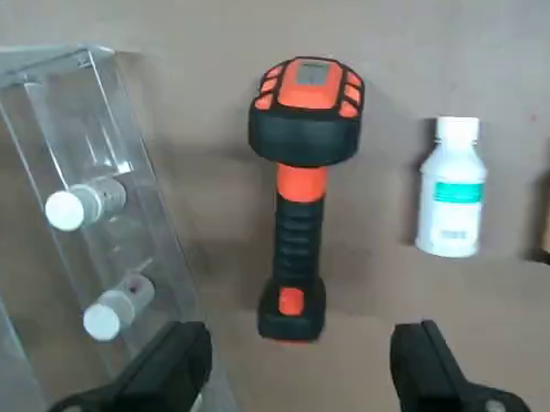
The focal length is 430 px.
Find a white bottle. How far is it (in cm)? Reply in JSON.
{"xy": [452, 171], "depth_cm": 29.8}
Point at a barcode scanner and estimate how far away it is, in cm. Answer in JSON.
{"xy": [307, 104], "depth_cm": 25.0}
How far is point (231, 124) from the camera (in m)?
0.333
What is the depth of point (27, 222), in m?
0.352
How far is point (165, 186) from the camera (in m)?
0.345
